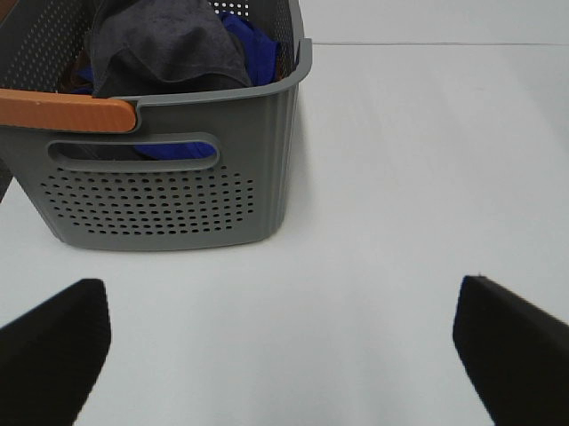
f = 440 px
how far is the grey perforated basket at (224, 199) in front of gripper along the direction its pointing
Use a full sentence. In the pointing direction, the distance still to close between the jaws and the grey perforated basket at (224, 199) is 25 cm.
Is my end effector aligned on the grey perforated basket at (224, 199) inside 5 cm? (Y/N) N.
